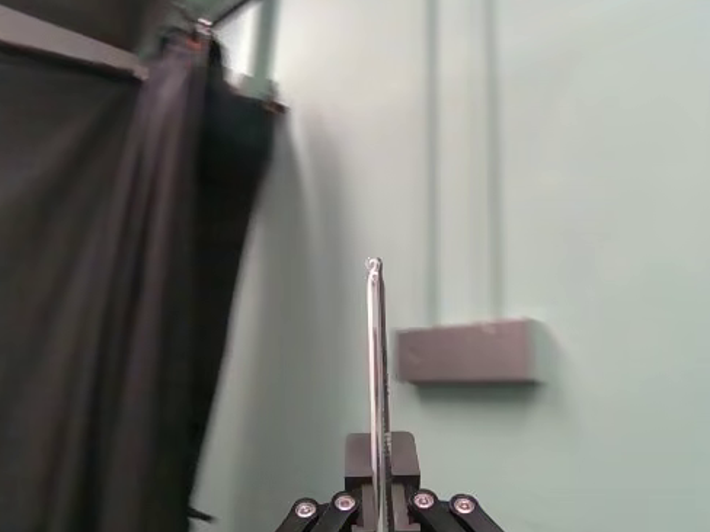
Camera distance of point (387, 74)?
The depth is 118.6 cm.
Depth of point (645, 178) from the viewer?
That's 73.7 cm.
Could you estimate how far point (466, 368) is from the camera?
The camera is 86.4 cm from point (466, 368).
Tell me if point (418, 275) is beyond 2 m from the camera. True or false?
false
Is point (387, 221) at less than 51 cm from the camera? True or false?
false
